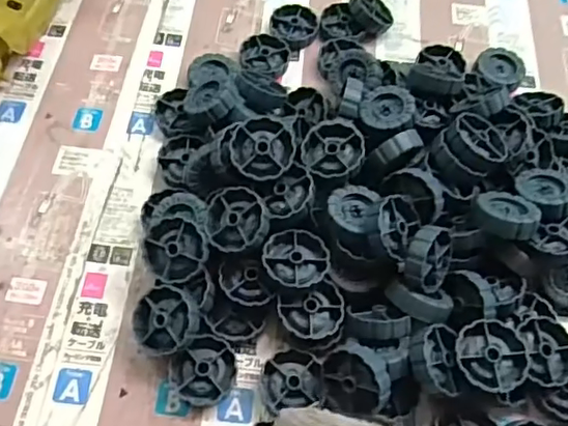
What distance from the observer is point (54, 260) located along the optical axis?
38.6cm

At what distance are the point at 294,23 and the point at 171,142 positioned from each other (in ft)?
0.494

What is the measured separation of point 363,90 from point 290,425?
0.246 meters

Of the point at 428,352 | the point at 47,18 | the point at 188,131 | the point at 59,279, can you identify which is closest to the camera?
the point at 428,352

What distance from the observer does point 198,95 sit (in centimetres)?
42.3

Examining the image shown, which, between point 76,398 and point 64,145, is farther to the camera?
point 64,145

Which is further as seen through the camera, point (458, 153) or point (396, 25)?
point (396, 25)

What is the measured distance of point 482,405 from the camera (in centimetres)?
35.2

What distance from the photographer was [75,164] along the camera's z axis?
0.422 m

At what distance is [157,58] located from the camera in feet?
1.544

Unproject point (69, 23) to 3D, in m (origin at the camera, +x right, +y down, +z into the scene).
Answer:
(-0.175, -0.155, 0.486)

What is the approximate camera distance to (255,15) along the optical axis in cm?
49.9

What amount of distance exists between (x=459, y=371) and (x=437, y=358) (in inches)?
0.53

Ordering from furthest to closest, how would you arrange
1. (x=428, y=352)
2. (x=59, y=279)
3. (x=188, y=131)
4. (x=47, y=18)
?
(x=47, y=18)
(x=188, y=131)
(x=59, y=279)
(x=428, y=352)

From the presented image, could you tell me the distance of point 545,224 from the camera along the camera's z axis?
0.380 m

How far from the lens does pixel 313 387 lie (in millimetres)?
350

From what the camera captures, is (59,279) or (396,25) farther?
(396,25)

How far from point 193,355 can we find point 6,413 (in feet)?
0.360

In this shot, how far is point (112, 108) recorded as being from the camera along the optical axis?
446 mm

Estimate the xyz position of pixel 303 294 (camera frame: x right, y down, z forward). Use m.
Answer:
(0.012, 0.050, 0.364)

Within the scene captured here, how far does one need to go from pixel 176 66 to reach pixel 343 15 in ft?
0.471

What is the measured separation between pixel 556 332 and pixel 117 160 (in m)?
0.308

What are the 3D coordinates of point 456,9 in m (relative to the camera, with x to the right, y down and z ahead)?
(0.150, -0.176, 0.519)
